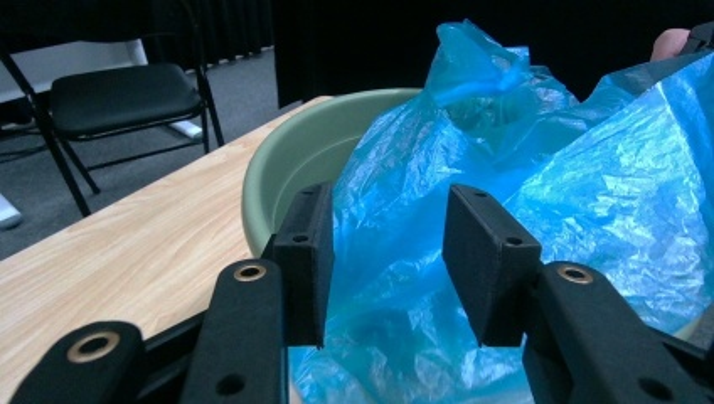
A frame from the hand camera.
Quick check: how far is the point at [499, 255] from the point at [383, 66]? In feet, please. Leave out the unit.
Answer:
4.4
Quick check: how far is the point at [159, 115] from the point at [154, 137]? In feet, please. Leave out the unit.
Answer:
2.5
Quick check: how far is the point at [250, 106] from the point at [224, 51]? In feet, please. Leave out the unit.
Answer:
2.1
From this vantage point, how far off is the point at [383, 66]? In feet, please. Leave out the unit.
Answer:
4.3
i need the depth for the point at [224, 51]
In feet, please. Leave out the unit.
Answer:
7.7
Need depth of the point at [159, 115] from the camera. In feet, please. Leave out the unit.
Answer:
3.3
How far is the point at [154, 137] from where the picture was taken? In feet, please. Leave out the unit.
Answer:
5.4
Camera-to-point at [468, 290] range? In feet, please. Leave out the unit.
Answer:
0.3
